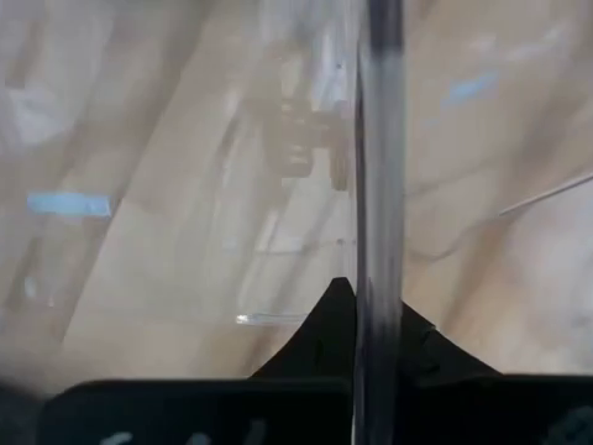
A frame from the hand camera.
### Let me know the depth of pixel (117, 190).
approx. 31.0 cm

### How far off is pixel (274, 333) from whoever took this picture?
approx. 32.4 cm

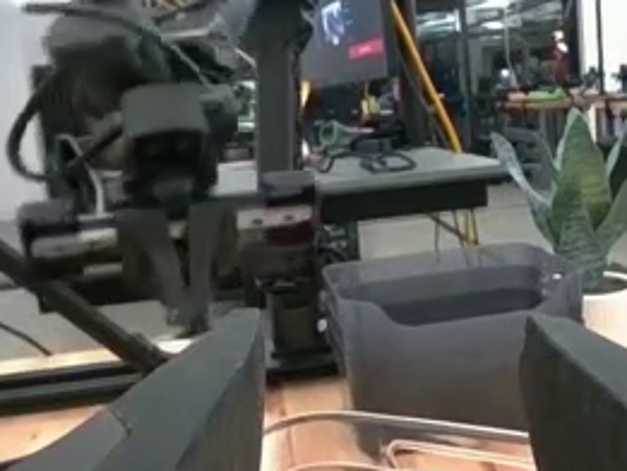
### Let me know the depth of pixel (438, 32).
approx. 536.2 cm

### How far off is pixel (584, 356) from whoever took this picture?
approx. 8.7 cm

